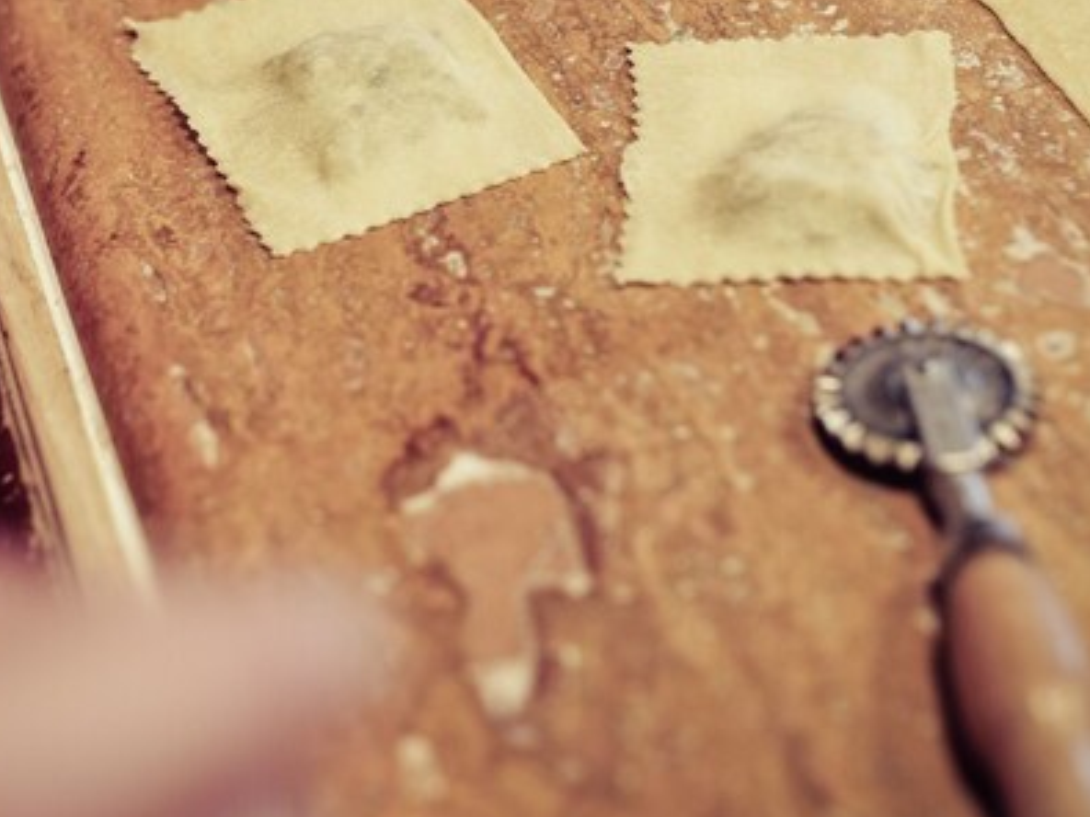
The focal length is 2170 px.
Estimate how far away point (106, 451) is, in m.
0.366
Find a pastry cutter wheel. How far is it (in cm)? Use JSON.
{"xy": [992, 583], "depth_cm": 31.6}
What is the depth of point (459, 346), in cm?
36.8
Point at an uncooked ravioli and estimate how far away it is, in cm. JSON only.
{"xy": [354, 95], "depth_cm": 40.6}
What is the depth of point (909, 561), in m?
0.334
